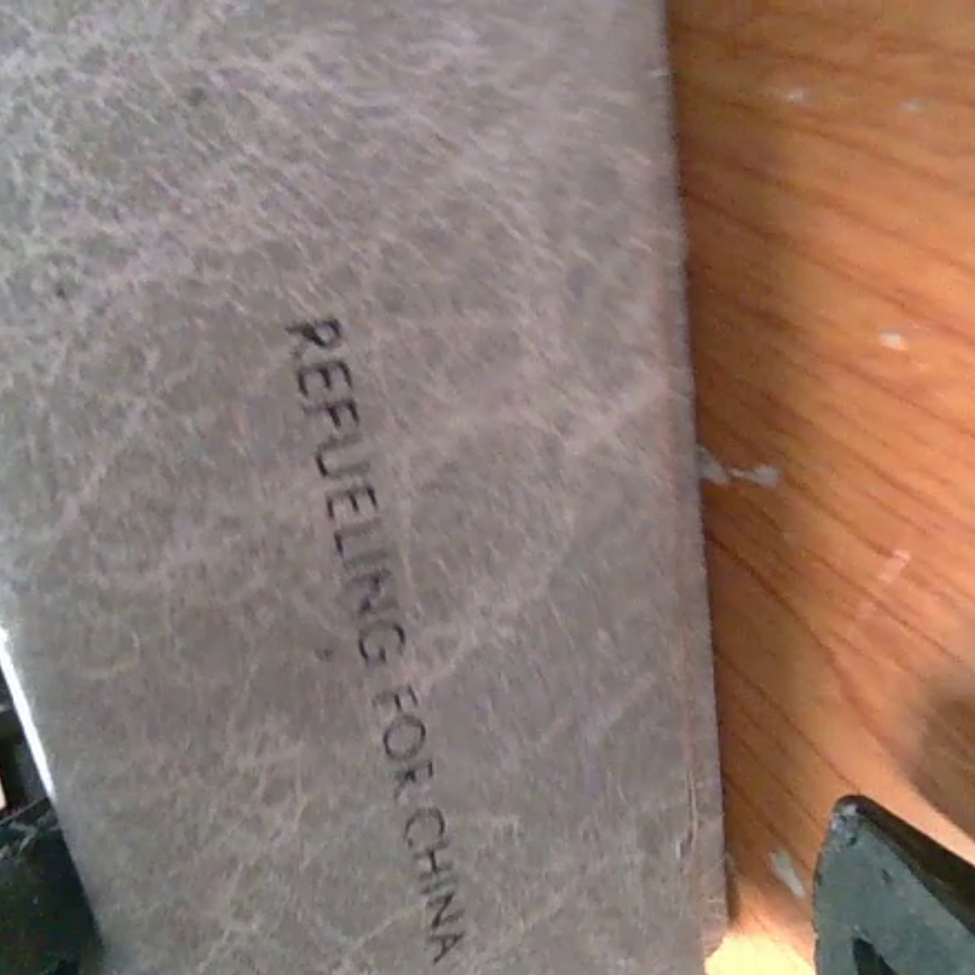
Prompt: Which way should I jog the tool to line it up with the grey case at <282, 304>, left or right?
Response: That's left.

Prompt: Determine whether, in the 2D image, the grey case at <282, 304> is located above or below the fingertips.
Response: In the 2D image, the grey case at <282, 304> is above the fingertips.

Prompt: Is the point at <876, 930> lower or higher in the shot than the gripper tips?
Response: The point at <876, 930> is lower in the shot.

